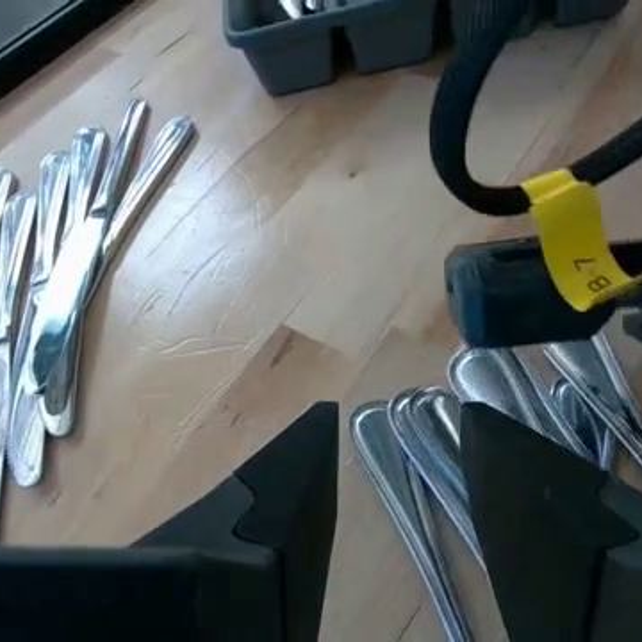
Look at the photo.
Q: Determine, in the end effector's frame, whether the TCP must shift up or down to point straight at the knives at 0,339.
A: down
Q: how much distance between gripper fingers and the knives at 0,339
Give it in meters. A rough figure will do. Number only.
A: 0.23
